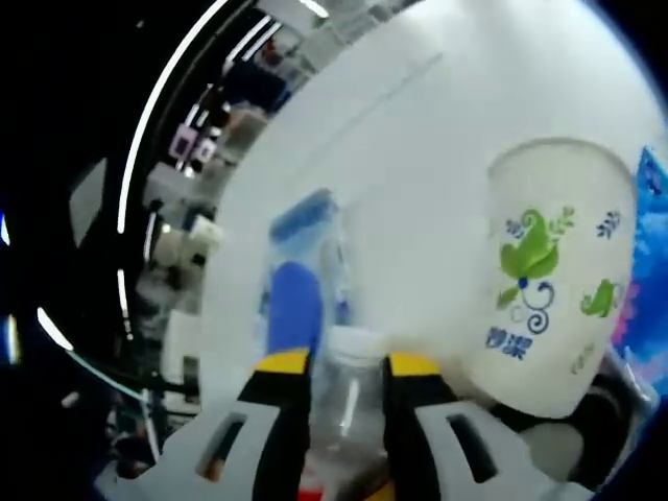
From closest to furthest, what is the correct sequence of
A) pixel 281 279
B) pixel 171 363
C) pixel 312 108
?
pixel 281 279 < pixel 312 108 < pixel 171 363

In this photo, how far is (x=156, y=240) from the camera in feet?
10.939

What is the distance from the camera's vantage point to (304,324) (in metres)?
0.166

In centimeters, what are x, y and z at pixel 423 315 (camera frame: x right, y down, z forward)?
(4.5, 3.5, 11.8)

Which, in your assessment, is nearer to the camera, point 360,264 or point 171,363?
point 360,264

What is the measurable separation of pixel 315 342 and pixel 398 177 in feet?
0.471

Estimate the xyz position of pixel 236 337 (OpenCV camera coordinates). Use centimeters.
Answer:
(-16.0, 12.3, 28.4)

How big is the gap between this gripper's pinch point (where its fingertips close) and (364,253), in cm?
6.8

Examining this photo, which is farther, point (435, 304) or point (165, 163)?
point (165, 163)

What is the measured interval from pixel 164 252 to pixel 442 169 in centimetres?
503.0

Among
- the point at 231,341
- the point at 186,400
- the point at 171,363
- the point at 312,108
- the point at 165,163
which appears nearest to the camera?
the point at 231,341

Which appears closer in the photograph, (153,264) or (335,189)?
(335,189)

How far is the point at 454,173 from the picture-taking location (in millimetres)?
132

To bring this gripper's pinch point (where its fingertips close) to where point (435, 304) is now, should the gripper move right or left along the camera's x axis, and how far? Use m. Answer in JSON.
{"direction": "right", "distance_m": 0.040}

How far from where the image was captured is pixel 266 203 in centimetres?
35.6

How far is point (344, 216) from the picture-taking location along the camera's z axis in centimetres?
19.6

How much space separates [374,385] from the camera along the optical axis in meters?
0.118

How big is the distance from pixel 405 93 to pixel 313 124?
202 mm

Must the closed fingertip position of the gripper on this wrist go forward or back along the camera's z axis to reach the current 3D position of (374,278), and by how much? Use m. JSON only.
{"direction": "forward", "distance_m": 0.024}

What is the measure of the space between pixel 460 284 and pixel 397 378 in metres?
0.061

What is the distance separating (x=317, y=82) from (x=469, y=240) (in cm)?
64.2

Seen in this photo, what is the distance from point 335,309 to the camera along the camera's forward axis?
147 mm

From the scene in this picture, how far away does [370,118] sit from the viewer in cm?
22.9

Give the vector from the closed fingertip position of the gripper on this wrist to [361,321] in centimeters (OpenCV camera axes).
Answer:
(0.0, -1.0, 1.8)

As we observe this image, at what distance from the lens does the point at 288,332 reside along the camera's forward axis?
177 mm

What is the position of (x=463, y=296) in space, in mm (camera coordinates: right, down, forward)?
(64, 23, 105)

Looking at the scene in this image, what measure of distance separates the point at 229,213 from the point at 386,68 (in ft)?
1.798
